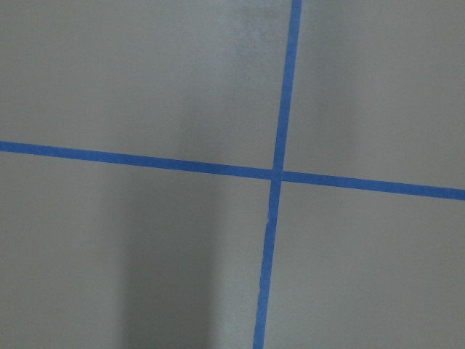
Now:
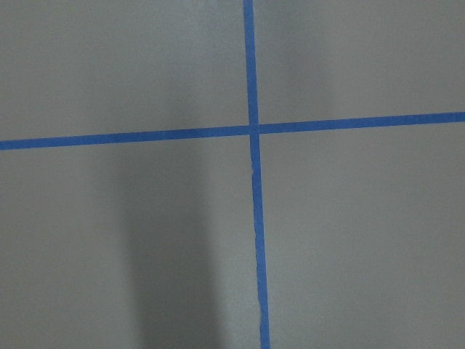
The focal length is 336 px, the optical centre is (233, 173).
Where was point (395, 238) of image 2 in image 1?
[411, 319]
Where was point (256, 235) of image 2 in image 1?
[261, 290]
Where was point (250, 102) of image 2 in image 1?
[277, 146]
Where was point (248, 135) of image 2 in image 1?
[269, 180]
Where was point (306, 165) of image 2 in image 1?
[327, 223]
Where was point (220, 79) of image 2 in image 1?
[249, 116]
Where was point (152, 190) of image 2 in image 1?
[155, 222]
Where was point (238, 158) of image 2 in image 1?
[255, 203]
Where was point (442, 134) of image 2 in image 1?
out of view
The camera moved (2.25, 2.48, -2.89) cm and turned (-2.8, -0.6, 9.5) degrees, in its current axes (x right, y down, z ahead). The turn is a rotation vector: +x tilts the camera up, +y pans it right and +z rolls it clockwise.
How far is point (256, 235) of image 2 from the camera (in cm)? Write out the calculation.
Same point in image 1: (261, 290)
Lens distortion: small
Without the rotation = (261, 290) rotated by (2.8, 0.6, -9.5) degrees = (281, 266)
Shift in y = 266 - 235 = 31 px
Pixels from centre = 266 - 173 = 93 px
Depth = (focal length * move down - pixels from centre * move ahead) / shift = (336 * 2.48 - 93 * (-2.89)) / 31 = (833.28 - (-268.77)) / 31 = 1102.05 / 31 = 35.5 cm
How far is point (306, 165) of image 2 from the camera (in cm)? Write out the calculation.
Same point in image 1: (327, 223)
Lens distortion: small
Without the rotation = (327, 223) rotated by (2.8, 0.6, -9.5) degrees = (336, 190)
Shift in x = 336 - 306 = 30 px
Pixels from centre = 336 - 233 = 103 px
Depth = (focal length * move right - pixels from centre * move ahead) / shift = (336 * 2.25 - 103 * (-2.89)) / 30 = (756 - (-297.67)) / 30 = 1053.67 / 30 = 35.1 cm
